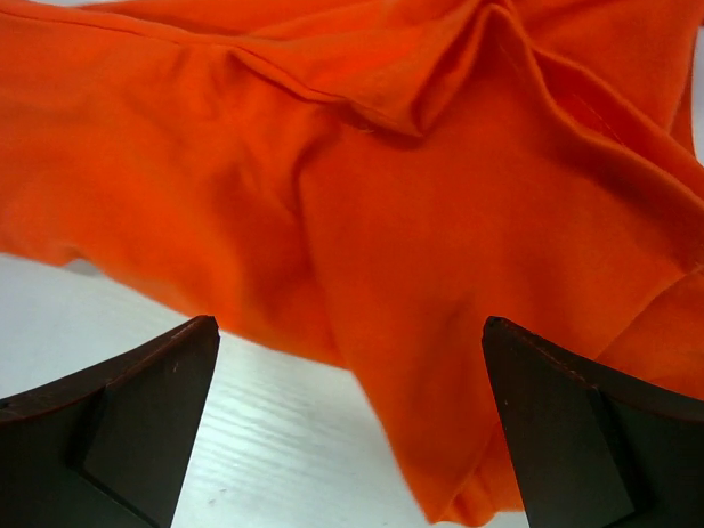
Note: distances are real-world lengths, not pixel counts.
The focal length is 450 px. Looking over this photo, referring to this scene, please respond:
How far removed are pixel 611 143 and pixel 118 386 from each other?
0.573 ft

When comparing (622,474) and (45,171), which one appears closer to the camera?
(622,474)

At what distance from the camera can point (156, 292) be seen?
18.7 cm

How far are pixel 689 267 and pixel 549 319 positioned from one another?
0.054 meters

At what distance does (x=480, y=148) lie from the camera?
0.176 metres

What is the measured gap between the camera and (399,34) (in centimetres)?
17.8

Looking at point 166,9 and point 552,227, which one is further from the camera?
point 166,9

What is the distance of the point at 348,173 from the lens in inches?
7.13

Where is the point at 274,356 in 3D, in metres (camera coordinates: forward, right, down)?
(0.197, -0.034, 0.041)

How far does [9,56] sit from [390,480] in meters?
0.253

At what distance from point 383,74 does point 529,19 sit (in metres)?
0.062

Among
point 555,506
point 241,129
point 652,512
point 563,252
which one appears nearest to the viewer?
point 652,512

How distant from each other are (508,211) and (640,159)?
1.92 inches

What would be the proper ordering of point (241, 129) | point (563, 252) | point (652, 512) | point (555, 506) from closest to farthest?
point (652, 512), point (555, 506), point (563, 252), point (241, 129)

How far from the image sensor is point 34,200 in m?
0.193

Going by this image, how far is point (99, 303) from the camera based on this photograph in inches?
8.09

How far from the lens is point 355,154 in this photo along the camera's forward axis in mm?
182

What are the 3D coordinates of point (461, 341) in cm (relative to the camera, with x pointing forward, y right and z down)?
(17.2, 4.2, 3.0)

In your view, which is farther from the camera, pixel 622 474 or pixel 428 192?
pixel 428 192

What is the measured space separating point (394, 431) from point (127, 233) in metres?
0.134

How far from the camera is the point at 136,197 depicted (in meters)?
0.187

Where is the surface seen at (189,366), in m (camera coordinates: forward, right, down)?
(0.125, -0.045, 0.029)

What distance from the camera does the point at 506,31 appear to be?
0.563 ft
